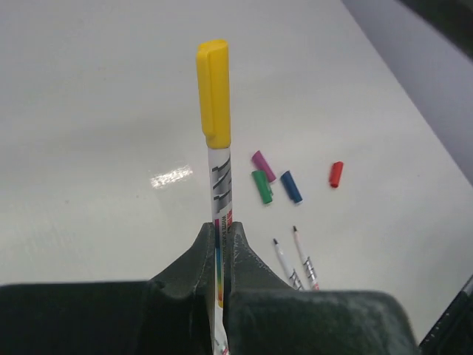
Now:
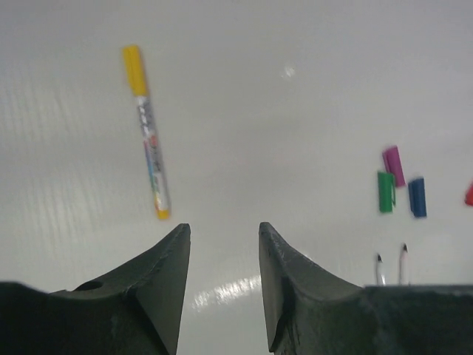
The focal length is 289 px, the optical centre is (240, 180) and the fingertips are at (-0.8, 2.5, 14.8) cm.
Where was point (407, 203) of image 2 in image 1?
[284, 192]
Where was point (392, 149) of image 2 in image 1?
[257, 154]
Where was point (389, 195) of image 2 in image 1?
[266, 189]
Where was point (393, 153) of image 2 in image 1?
[259, 157]
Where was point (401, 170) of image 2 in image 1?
[270, 169]
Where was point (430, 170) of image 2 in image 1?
[294, 166]
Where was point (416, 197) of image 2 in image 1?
[290, 187]
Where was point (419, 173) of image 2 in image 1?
[286, 169]
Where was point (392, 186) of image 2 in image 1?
[266, 182]
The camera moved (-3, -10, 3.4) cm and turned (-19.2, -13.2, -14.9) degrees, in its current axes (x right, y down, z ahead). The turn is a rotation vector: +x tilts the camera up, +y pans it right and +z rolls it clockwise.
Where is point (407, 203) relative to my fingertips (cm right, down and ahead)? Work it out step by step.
In image 1: (284, 192)
Lens distortion: small
Without the rotation = (284, 192) rotated by (19.2, 13.2, 14.9) degrees = (367, 113)
Shift in y = 113 − 203 = -90 px
Pixels from centre = 113 − 180 = -67 px
Depth = (focal length × move down − pixels from centre × move ahead) / shift = (289 × (-10) − (-67) × 3.4) / (-90) = (-2890 − (-227.8)) / (-90) = -2662.2 / (-90) = 29.6 cm
Right of the camera ≈ 17.4 cm
Down from the camera ≈ 2.4 cm
From the fingertips = (right, down, depth) − fingertips = (17.4, 2.4, 29.6) − (-0.8, 2.5, 14.8) = (18.2, -0.1, 14.8) cm
If I closed now, would that point be between the fingertips? no
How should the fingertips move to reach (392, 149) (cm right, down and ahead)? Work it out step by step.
In image 1: (257, 154)
Lens distortion: small
Without the rotation = (257, 154) rotated by (19.2, 13.2, 14.9) degrees = (352, 62)
Shift in y = 62 − 149 = -87 px
Pixels from centre = 62 − 180 = -118 px
Depth = (focal length × move down − pixels from centre × move ahead) / shift = (289 × (-10) − (-118) × 3.4) / (-87) = (-2890 − (-401.2)) / (-87) = -2488.8 / (-87) = 28.6 cm
Right of the camera ≈ 15.2 cm
Down from the camera ≈ -3.1 cm
From the fingertips = (right, down, depth) − fingertips = (15.2, -3.1, 28.6) − (-0.8, 2.5, 14.8) = (16.0, -5.6, 13.8) cm
If I closed now, would that point be between the fingertips? no
